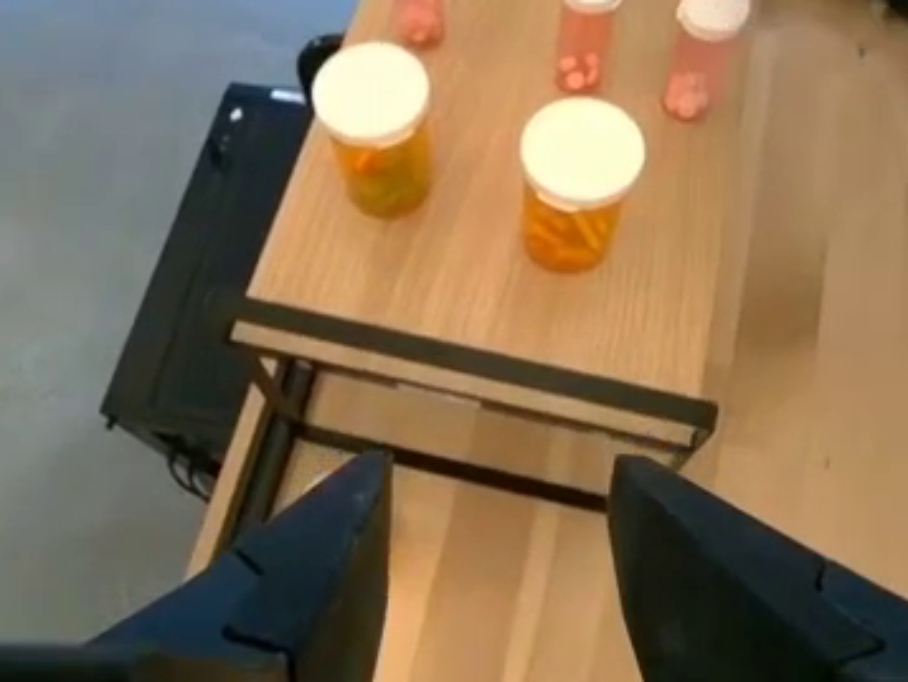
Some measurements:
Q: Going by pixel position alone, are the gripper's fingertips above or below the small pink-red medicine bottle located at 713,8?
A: below
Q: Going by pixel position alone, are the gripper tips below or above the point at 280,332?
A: below
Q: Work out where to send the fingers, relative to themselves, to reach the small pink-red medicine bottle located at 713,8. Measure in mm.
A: right 108, up 73, forward 276
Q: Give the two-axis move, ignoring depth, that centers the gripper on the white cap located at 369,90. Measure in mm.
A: left 36, up 41
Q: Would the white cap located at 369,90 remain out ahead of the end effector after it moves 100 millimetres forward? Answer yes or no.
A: yes
